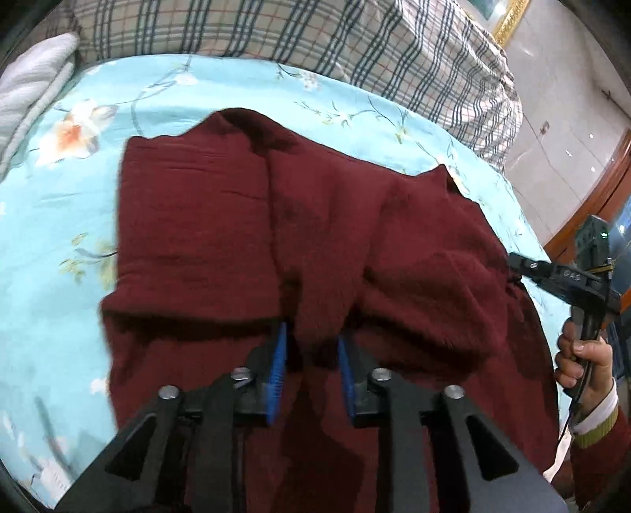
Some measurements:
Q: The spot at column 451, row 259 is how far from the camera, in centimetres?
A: 14.0 cm.
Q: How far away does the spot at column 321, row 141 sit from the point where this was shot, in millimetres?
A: 278 mm or so.
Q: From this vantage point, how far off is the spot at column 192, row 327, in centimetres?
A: It's about 10.6 cm away.
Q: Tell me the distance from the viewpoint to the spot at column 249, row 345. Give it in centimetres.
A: Somewhere near 11.4 cm.
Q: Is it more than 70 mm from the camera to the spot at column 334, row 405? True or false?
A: true
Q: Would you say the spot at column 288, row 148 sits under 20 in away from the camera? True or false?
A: true
